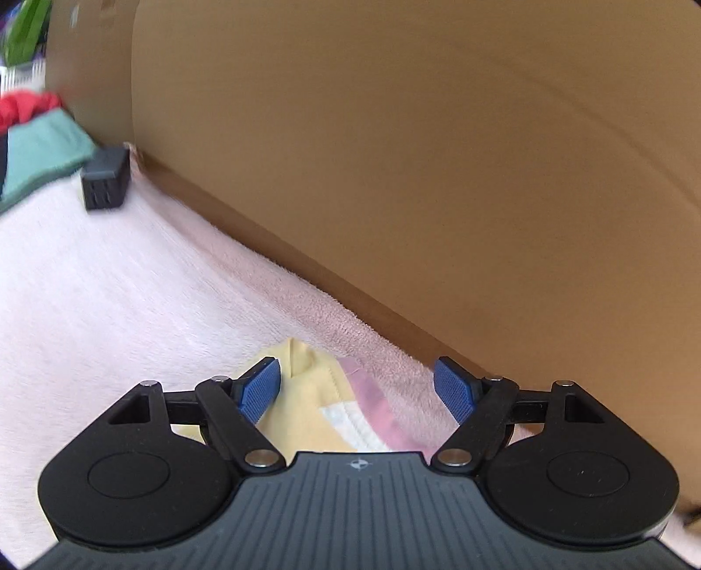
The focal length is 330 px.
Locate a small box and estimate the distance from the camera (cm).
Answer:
(105, 184), 21.8 cm

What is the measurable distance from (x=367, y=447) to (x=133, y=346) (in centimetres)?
14.3

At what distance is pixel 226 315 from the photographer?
190 mm

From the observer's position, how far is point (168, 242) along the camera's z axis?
8.98 inches

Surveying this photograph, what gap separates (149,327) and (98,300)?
0.173ft

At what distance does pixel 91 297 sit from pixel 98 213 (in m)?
0.12

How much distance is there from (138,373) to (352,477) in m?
0.15

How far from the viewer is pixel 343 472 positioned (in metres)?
0.06

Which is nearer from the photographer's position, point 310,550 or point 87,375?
point 310,550

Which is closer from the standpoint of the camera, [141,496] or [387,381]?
[141,496]

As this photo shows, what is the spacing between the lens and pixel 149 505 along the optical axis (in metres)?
0.04

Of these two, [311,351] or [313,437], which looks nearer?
[313,437]

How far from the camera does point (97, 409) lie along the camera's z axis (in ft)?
0.40

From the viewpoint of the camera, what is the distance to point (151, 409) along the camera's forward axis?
2.72 inches

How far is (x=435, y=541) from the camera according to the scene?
0.04 metres

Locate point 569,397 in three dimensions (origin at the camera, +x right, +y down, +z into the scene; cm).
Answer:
(6.2, 3.0, 7.7)

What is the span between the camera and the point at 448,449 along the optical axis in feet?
0.20

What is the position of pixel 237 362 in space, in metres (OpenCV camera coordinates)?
(-0.066, 0.038, 0.167)
